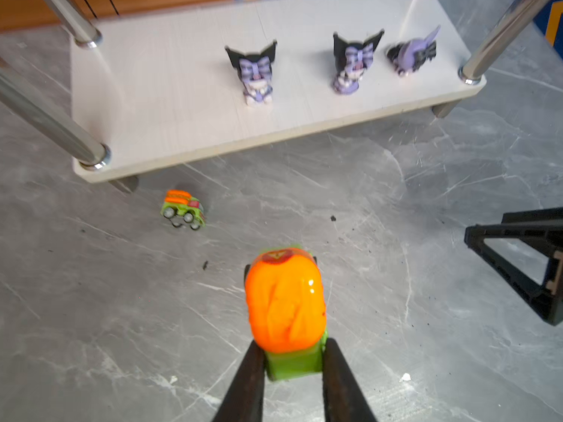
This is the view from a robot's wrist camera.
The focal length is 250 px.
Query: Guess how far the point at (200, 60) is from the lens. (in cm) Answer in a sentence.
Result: Measured from the camera, the point at (200, 60) is 31.5 cm away.
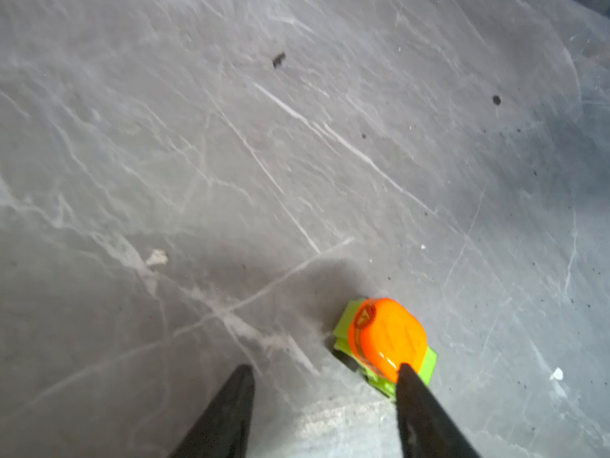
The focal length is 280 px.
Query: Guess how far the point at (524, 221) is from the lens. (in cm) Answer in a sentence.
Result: Measured from the camera, the point at (524, 221) is 19.2 cm away.
